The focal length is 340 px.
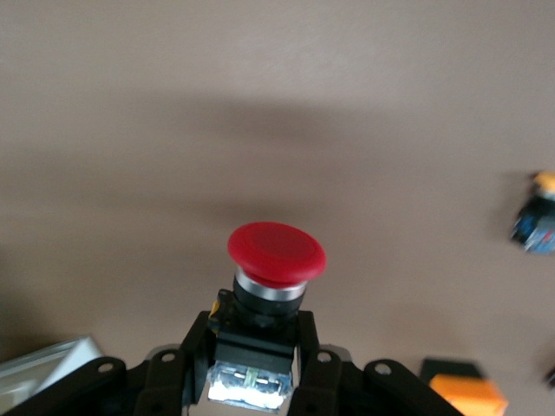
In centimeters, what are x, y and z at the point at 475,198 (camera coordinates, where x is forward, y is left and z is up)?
(35.8, -21.0, 1.2)

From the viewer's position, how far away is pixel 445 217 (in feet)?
1.205

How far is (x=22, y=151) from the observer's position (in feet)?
1.171

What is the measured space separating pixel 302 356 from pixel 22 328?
48.6 cm

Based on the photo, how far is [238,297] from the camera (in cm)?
13.2

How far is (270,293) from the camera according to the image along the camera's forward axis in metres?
0.123

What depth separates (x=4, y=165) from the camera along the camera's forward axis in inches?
14.30

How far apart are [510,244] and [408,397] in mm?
360

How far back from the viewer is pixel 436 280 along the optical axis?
0.395 m

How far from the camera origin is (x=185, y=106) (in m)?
0.335

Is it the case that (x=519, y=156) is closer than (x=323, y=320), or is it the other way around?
(x=519, y=156)

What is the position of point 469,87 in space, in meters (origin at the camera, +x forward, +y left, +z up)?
(0.320, -0.183, 0.117)

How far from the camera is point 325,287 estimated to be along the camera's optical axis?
0.404 m

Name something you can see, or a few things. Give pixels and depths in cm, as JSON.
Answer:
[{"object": "yellow-capped button", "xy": [538, 220], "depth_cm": 33.6}, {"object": "orange box", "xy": [465, 394], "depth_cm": 38.6}]

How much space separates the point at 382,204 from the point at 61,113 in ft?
1.150

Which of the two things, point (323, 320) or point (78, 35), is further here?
point (323, 320)

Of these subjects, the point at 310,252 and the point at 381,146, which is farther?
the point at 381,146

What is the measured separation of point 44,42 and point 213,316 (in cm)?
33.7
